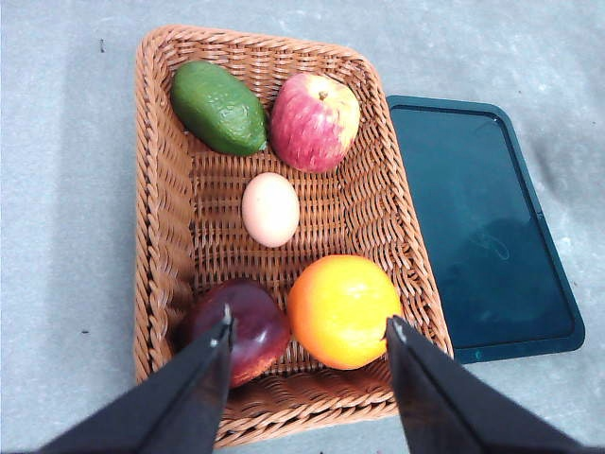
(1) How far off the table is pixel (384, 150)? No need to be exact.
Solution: 6 cm
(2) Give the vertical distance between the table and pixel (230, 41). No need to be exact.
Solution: 6 cm
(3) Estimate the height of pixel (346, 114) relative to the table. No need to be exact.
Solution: 8 cm
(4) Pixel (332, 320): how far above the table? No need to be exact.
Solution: 7 cm
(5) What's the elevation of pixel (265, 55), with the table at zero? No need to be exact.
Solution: 5 cm
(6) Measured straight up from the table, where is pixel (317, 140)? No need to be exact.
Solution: 7 cm
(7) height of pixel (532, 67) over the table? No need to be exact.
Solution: 0 cm
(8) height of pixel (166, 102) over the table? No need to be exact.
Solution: 4 cm
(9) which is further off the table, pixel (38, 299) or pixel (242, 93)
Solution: pixel (242, 93)
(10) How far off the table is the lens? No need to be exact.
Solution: 33 cm
